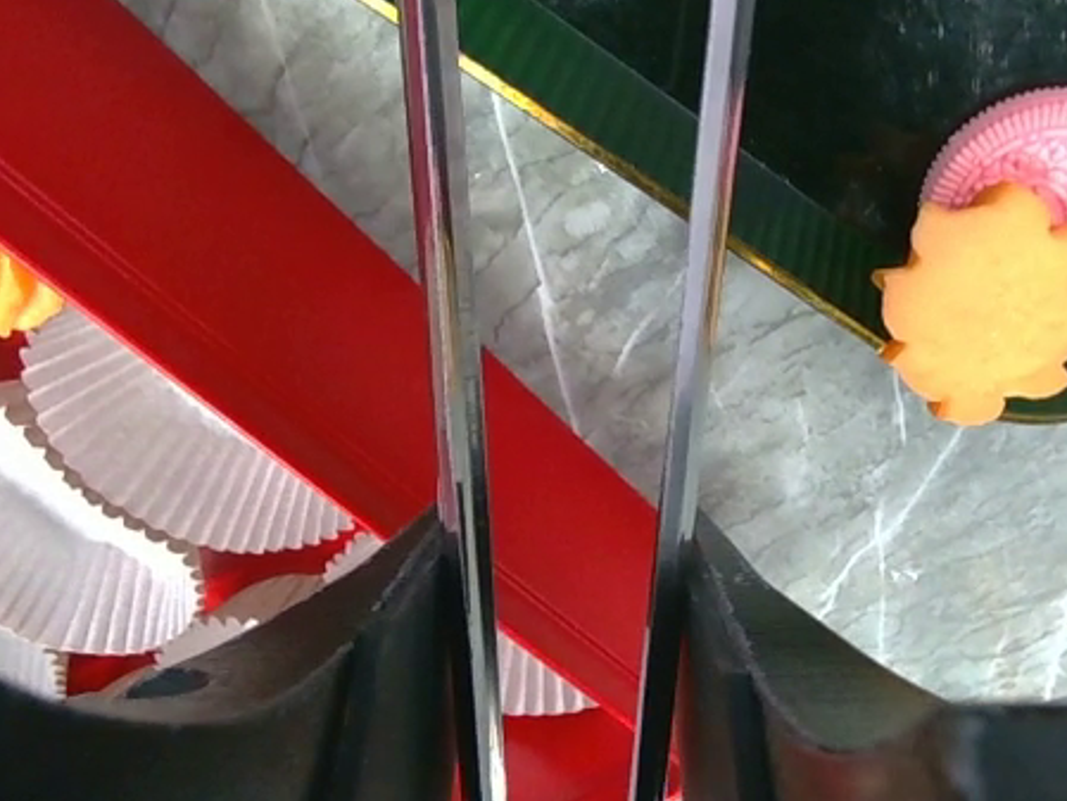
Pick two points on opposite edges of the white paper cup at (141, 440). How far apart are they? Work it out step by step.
Real size ~ 6.6 cm
Edge pixels: (25, 353), (283, 548)
Size in the image = sqrt((283 - 25)**2 + (548 - 353)**2) = 323 px
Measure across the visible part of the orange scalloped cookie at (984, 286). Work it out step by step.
Real size ~ 3.6 cm
Edge pixels: (963, 209), (1015, 395)
Size in the image = sqrt((1015 - 963)**2 + (395 - 209)**2) = 193 px
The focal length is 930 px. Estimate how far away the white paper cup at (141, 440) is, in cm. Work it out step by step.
Distance = focal length * real size / size in the image = 930 * 6.6 / 323 = 19.0 cm
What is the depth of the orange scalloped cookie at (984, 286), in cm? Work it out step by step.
Distance = focal length * real size / size in the image = 930 * 3.6 / 193 = 17.3 cm
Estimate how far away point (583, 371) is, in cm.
21.5
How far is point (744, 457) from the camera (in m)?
0.228
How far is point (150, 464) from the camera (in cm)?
20.8
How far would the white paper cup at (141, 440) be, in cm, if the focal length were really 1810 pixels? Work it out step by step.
Distance = focal length * real size / size in the image = 1810 * 6.6 / 323 = 37.0 cm
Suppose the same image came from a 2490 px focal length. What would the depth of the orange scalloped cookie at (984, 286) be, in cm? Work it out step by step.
Distance = focal length * real size / size in the image = 2490 * 3.6 / 193 = 46.4 cm
